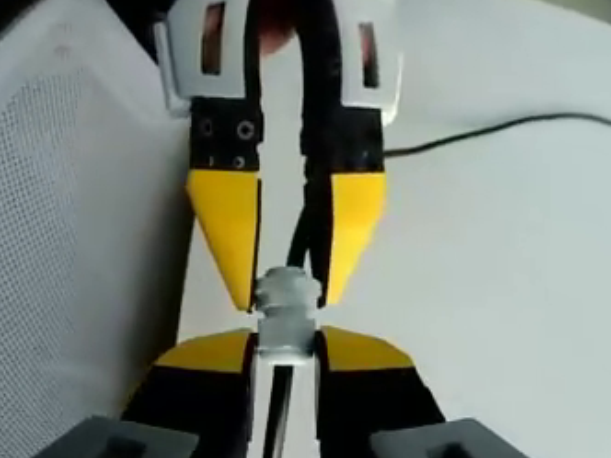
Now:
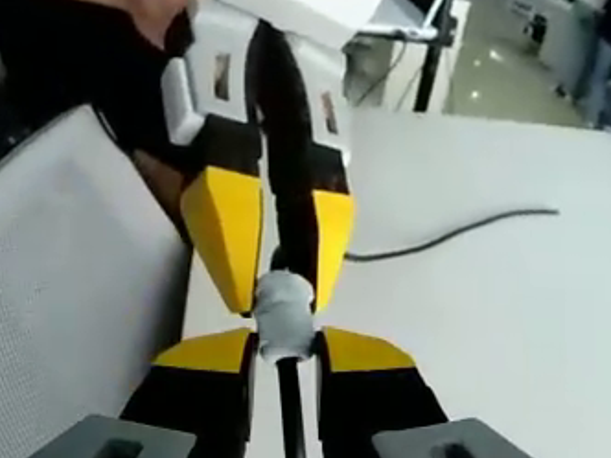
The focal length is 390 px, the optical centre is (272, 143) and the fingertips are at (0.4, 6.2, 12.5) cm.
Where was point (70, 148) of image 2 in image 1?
[62, 28]
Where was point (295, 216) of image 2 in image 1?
[316, 193]
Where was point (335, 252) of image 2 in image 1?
[353, 247]
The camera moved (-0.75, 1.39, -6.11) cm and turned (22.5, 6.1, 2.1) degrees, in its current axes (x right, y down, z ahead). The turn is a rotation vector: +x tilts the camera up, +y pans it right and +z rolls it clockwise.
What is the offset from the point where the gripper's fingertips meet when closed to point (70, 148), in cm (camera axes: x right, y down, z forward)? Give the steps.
Same point in image 1: (62, 28)
Lens distortion: too large to triangulate
Depth by eye ≈ 29.2 cm
Right of the camera ≈ -16.7 cm
Down from the camera ≈ 0.4 cm
From the fingertips = (right, down, depth) - fingertips = (-16.7, 0.4, 29.2) - (0.4, 6.2, 12.5) = (-17.1, -5.8, 16.7) cm
Between the fingers? no
